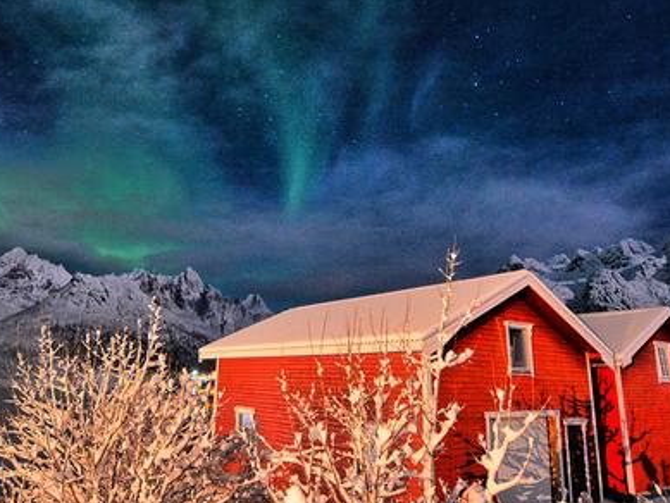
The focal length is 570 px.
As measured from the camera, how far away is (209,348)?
22473mm

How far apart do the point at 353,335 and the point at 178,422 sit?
9823 mm

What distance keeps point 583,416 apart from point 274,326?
1071 cm

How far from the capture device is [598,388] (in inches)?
747

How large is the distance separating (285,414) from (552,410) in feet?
25.3

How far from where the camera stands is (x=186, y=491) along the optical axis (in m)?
6.60

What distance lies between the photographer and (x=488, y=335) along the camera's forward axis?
15.8 meters

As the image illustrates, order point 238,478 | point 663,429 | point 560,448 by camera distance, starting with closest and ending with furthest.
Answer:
1. point 238,478
2. point 560,448
3. point 663,429

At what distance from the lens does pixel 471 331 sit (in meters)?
15.3

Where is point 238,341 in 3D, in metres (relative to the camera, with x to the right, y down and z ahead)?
(-3.57, 3.36, 20.84)

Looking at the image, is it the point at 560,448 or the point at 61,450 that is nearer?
the point at 61,450

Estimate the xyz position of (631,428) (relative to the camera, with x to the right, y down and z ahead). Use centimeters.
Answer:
(933, 563, 1896)

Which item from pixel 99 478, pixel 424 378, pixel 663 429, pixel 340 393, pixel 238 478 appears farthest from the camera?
pixel 663 429

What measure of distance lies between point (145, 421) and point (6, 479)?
7.46ft

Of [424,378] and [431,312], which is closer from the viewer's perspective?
[424,378]

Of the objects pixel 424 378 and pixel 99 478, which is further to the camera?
pixel 424 378

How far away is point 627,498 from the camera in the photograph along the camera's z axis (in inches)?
732

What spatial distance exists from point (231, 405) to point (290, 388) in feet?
13.7

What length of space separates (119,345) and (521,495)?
12868 millimetres

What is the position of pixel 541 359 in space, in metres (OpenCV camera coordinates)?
(6.00, 3.19, 17.28)

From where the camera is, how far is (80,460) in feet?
19.4

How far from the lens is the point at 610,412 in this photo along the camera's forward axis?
18.8m

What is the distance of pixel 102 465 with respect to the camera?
19.2 feet
